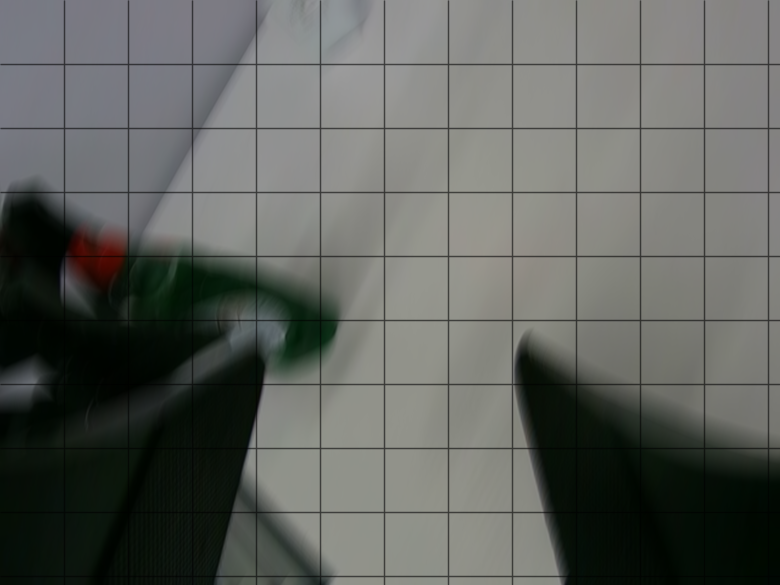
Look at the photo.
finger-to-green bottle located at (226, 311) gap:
8.7in
